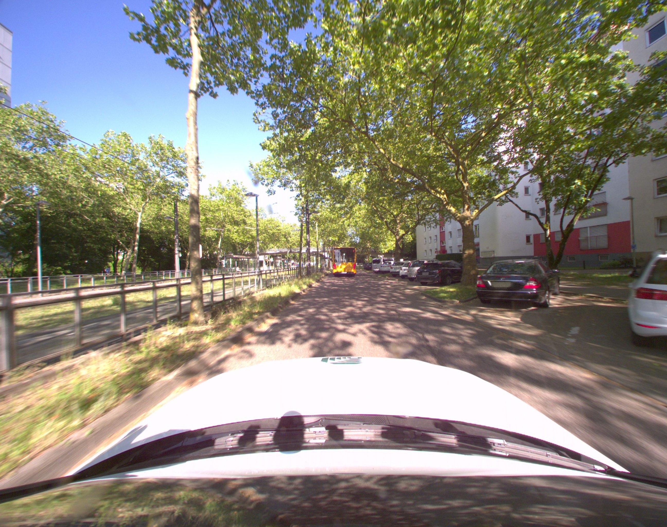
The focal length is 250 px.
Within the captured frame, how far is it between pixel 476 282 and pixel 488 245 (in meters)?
25.7

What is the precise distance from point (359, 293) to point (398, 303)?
3.19m

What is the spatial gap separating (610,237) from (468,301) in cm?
2237

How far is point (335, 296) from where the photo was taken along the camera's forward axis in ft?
36.0

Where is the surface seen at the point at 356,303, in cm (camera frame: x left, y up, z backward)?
(-68, -151, -923)

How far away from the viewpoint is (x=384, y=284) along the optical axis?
16.9 metres

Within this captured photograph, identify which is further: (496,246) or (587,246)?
(496,246)

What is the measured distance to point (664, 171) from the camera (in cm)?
1765

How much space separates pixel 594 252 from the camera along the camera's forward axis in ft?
73.1

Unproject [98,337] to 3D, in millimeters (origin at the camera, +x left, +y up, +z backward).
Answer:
(3665, -1142, -3819)

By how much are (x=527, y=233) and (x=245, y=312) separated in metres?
32.3

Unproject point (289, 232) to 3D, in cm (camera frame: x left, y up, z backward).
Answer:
(1075, 647, -5513)

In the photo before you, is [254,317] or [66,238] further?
[66,238]

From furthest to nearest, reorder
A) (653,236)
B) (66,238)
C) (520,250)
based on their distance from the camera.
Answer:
(66,238)
(520,250)
(653,236)

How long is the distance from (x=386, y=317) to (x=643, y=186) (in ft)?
84.8

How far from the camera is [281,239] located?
213 feet

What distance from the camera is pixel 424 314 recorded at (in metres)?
7.07

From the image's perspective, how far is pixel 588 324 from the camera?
5.35m

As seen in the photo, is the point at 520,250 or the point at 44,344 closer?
the point at 44,344

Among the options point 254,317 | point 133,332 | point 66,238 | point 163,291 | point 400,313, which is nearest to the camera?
point 133,332

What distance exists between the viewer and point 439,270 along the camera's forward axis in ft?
46.4

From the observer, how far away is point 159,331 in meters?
4.76

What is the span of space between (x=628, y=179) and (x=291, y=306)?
28.0 meters
